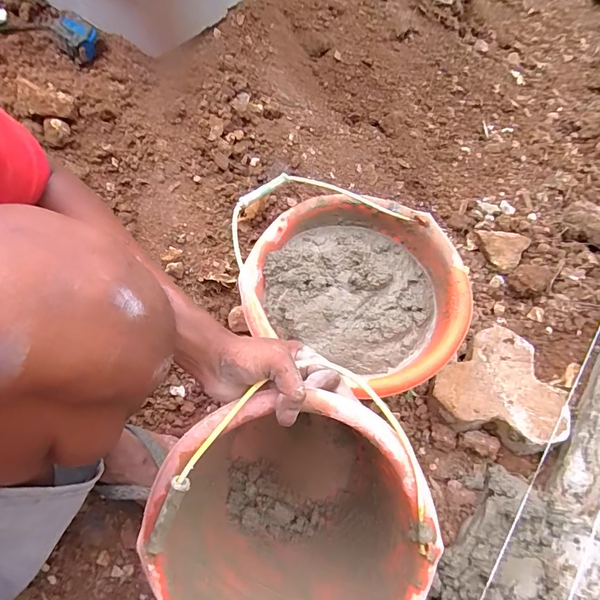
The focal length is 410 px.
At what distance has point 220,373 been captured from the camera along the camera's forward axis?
372 millimetres

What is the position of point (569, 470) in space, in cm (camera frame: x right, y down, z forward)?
(38.1, 24.1, 57.7)

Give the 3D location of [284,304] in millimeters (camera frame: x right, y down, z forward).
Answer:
(-20, 6, 540)

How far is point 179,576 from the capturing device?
39.8 centimetres

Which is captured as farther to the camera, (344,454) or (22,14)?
(22,14)

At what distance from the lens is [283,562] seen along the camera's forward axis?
0.503 m

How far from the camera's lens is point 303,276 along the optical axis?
22.14 inches

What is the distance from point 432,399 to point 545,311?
31.7 centimetres

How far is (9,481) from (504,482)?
1.880ft

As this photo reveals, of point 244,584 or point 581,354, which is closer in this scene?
point 244,584

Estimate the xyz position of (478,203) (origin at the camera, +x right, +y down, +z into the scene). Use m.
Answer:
(0.362, -0.196, 0.830)

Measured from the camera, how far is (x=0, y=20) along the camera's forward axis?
2.423ft

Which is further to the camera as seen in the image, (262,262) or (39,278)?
(262,262)

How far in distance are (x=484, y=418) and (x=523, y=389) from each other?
0.086m

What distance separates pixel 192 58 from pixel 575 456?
2.973ft

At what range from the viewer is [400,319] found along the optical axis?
1.769 feet

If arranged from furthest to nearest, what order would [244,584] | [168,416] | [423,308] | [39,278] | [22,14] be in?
1. [22,14]
2. [168,416]
3. [423,308]
4. [244,584]
5. [39,278]

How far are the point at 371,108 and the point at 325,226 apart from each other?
386 millimetres

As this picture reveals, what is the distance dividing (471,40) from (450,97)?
0.271 m

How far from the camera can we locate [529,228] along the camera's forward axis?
0.826 metres

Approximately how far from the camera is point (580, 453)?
0.588 m

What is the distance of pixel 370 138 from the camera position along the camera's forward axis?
808 mm

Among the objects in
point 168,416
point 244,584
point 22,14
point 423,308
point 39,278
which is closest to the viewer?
point 39,278
